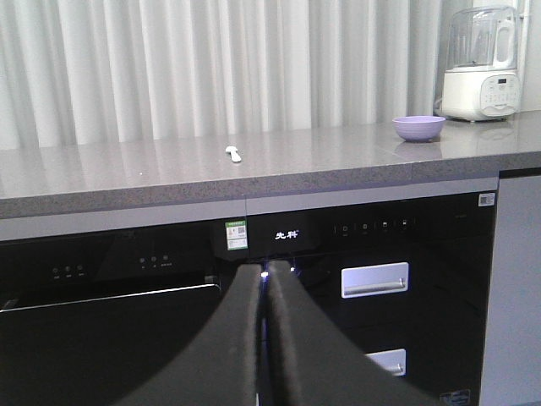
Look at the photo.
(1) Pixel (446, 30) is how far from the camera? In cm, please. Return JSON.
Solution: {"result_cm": 148.1}
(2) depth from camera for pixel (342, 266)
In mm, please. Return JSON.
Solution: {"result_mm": 962}
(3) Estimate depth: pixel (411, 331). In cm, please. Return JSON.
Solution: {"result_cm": 103.5}
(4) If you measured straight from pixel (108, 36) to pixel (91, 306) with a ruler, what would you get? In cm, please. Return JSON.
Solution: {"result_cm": 87.6}
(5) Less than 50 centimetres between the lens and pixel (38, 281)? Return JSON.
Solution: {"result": false}
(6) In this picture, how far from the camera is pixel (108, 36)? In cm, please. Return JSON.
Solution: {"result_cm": 135.0}
